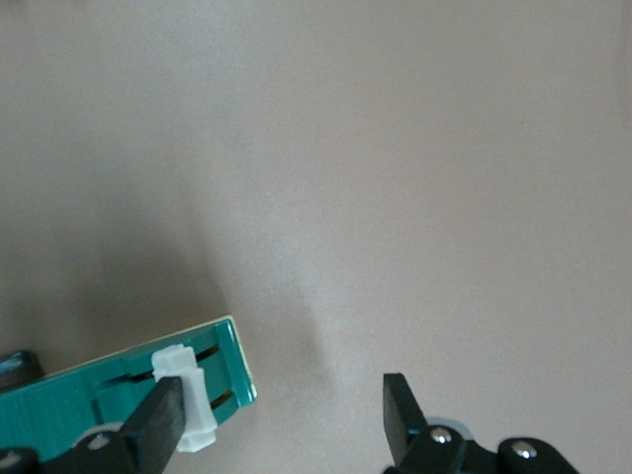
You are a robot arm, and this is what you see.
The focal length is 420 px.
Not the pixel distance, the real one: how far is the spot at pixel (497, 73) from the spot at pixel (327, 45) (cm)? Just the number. 11.8
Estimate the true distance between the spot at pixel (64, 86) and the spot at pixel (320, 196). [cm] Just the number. 15.5
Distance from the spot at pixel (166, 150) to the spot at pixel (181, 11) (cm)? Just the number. 8.4
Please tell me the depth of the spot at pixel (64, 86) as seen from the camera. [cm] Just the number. 22.9
